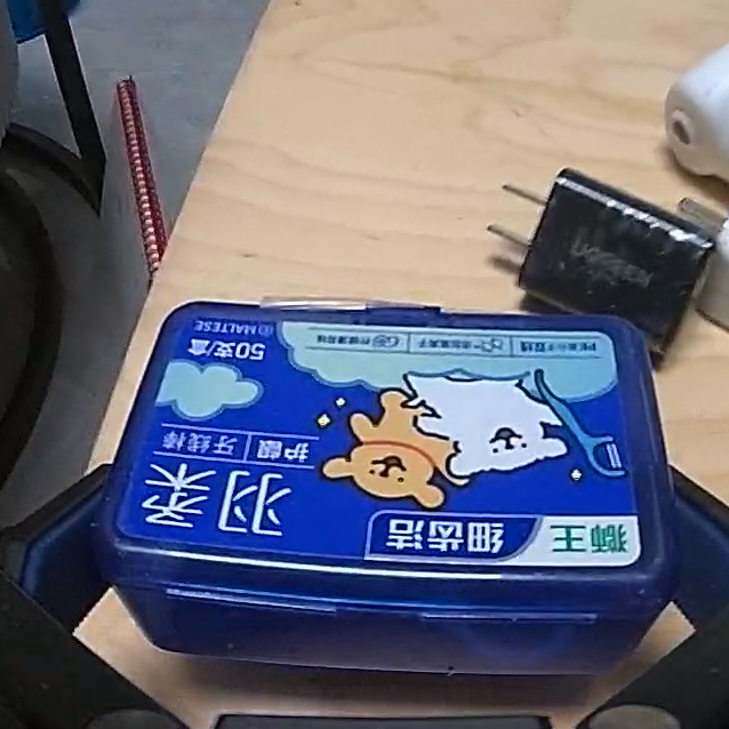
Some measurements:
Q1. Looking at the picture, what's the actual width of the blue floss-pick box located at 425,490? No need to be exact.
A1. 6 centimeters.

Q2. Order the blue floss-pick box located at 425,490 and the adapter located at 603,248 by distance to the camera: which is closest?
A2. The blue floss-pick box.

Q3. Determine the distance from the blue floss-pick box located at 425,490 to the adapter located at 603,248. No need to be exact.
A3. 12 centimeters.

